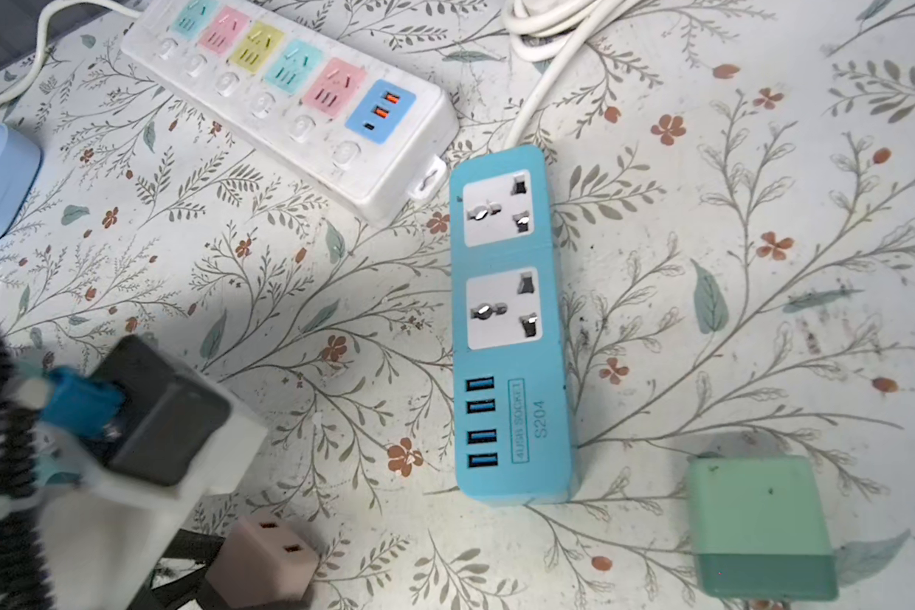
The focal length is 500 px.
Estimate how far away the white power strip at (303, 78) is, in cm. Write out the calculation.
Physical size ≈ 7.9 cm
Edge pixels: (260, 147), (330, 38)
Apparent size = √((330 − 260)² + (147 − 38)²) = 130 px
Distance = focal length × physical size / apparent size = 500 × 7.9 / 130 = 30.4 cm
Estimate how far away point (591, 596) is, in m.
0.208
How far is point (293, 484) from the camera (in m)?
0.268
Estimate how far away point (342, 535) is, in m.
0.251
